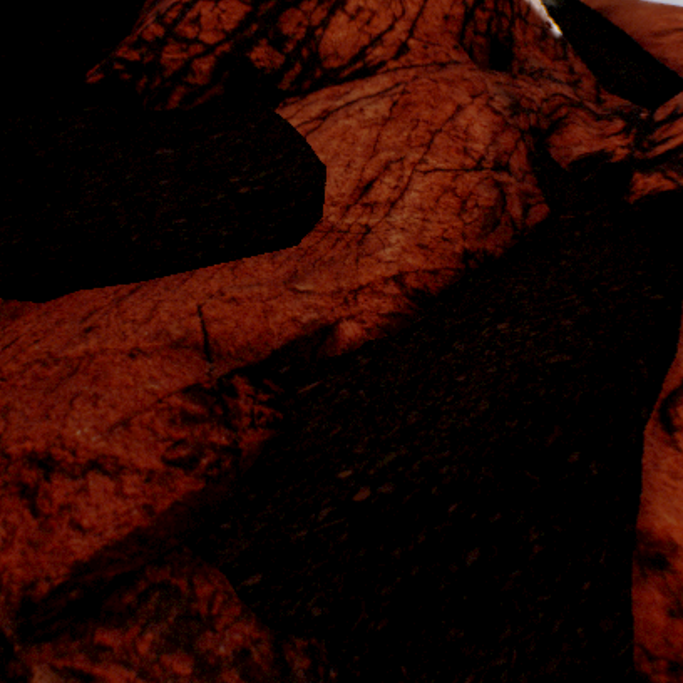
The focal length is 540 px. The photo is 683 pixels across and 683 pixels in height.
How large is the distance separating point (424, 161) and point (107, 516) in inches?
151

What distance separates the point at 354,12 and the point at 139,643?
622cm

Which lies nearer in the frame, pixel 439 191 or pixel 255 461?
pixel 255 461

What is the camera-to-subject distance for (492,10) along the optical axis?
5.88 m

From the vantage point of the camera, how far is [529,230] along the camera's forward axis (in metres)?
4.78

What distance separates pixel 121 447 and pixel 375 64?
4678 mm

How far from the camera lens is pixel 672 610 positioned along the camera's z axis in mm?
3447

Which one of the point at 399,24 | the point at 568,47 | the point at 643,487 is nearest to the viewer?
the point at 643,487

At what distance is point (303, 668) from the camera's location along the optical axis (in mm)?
3471

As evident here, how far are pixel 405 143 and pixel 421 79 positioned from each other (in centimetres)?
98

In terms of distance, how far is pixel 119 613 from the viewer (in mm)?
3452

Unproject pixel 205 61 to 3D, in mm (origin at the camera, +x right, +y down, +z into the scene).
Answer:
(-1542, -3191, 5769)

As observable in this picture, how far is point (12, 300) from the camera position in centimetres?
461

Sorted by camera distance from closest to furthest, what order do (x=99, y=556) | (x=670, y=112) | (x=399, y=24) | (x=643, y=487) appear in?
1. (x=99, y=556)
2. (x=643, y=487)
3. (x=670, y=112)
4. (x=399, y=24)

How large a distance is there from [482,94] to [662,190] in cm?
203

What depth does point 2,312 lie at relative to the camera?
455 centimetres

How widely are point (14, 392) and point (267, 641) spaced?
7.91 feet

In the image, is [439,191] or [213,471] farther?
[439,191]

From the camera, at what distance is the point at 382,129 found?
529 cm

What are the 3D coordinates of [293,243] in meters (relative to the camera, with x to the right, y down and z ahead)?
(-0.42, -0.90, 4.74)

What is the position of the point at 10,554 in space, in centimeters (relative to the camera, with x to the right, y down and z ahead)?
(-194, 122, 345)

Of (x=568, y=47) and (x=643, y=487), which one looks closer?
(x=643, y=487)

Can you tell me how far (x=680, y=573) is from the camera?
3.49 meters
